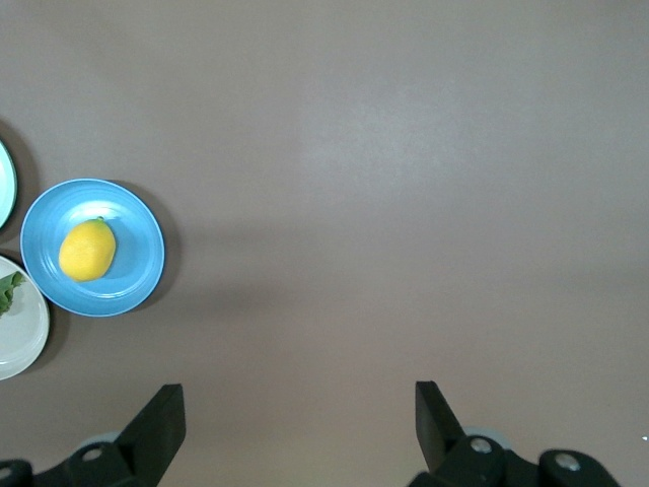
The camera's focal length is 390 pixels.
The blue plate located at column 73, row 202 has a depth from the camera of 550 mm.
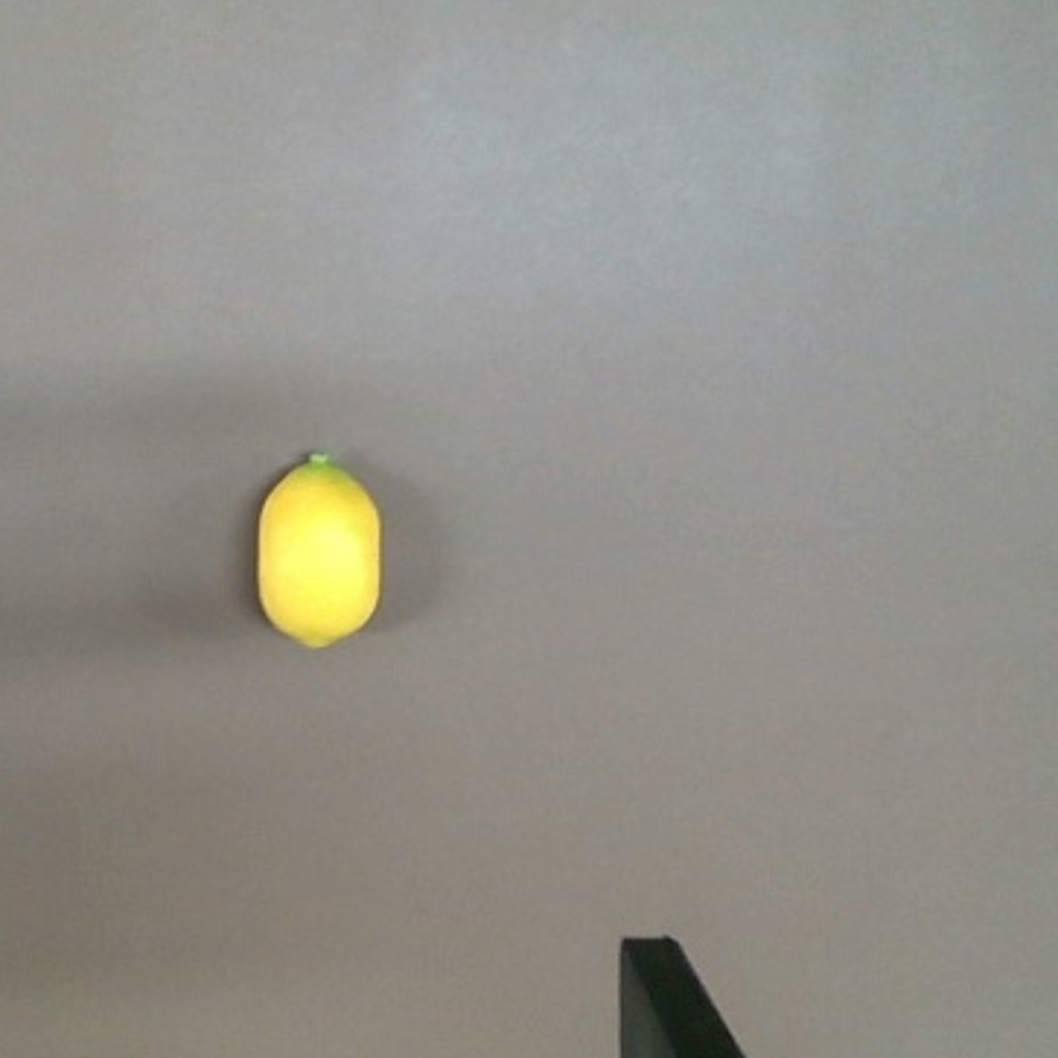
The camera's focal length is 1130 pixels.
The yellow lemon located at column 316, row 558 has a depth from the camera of 517 mm.
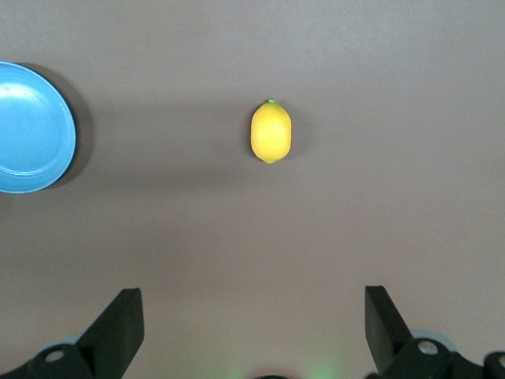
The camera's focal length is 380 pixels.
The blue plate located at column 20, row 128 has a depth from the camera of 568 mm.
